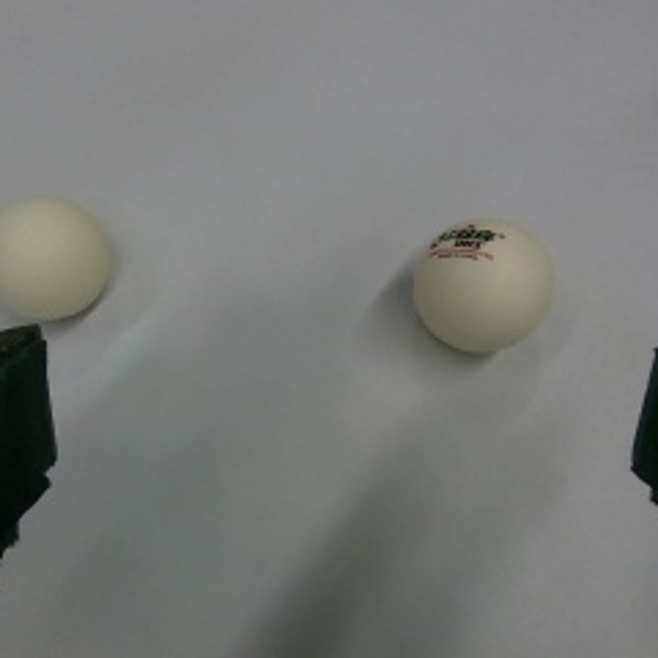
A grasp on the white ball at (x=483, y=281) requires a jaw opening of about 3.8 cm.
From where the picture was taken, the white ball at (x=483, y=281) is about 16.2 cm away.
